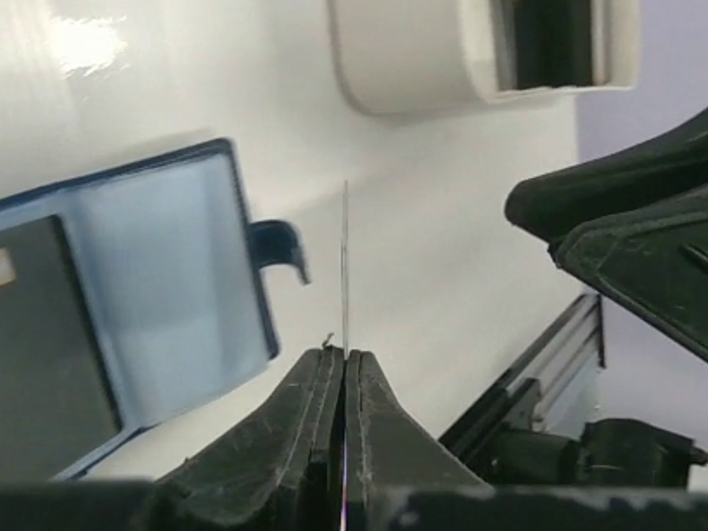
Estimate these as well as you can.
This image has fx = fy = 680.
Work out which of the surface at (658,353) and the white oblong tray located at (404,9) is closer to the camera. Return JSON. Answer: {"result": "white oblong tray located at (404,9)"}
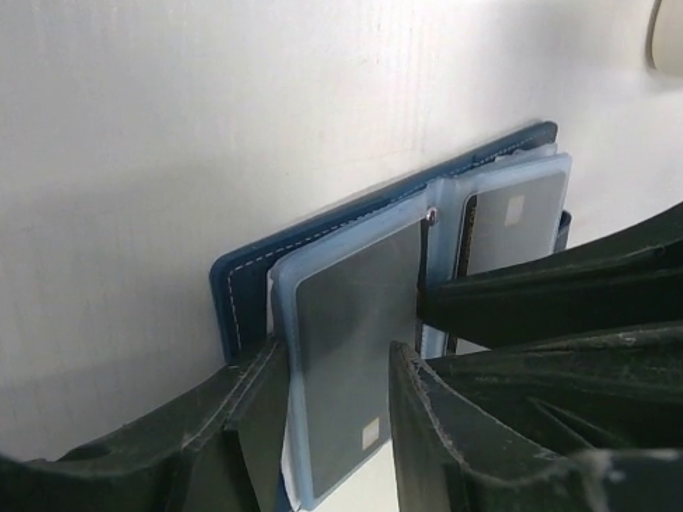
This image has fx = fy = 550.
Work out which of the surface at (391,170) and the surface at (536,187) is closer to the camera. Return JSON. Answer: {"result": "surface at (391,170)"}
